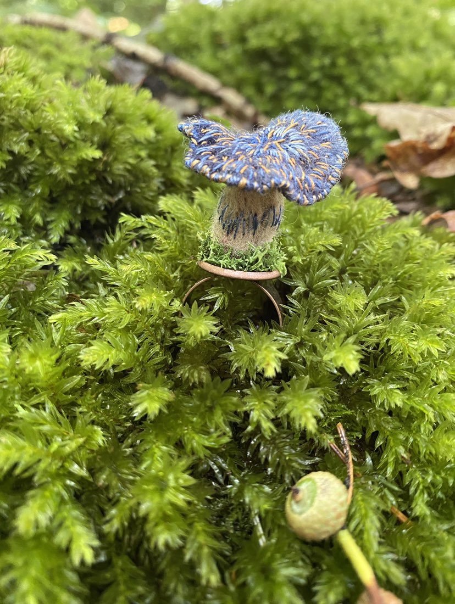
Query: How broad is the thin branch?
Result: 0.8 cm
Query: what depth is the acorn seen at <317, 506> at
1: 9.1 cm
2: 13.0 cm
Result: 1
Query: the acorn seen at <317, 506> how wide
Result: 1.1 cm
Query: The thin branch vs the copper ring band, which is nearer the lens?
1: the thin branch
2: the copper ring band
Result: 2
